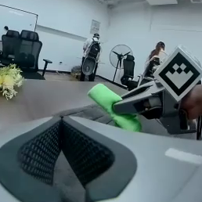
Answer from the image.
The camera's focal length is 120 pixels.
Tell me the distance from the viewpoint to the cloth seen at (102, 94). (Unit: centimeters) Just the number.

29.9

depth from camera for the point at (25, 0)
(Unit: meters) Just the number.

1.849

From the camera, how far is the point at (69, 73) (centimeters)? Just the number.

408.9

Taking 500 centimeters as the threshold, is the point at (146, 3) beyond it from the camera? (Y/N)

N

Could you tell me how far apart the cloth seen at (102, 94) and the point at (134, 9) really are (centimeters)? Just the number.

458.7

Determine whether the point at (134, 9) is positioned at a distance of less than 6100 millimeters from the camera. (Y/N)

Y

